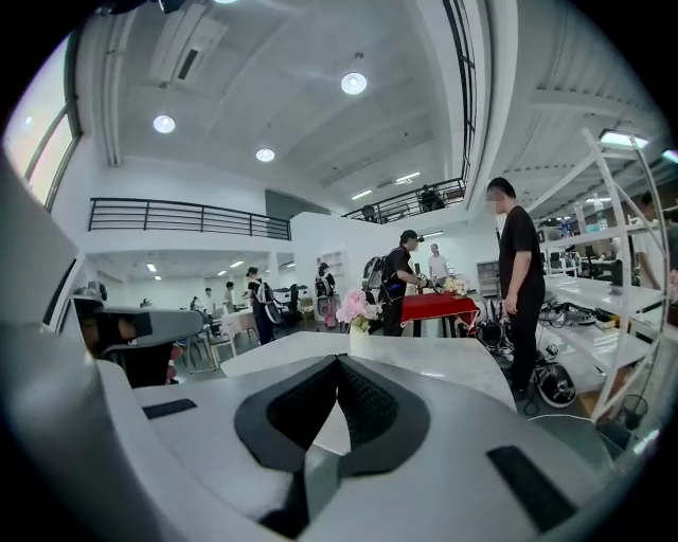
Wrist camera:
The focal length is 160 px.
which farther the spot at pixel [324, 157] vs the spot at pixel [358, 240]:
spot at pixel [324, 157]
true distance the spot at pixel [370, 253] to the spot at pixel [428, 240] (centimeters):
285
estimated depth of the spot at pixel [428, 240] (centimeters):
525
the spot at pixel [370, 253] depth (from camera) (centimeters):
395
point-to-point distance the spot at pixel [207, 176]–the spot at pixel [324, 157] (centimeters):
419
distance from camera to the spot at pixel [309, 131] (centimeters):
403
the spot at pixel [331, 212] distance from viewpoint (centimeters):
785
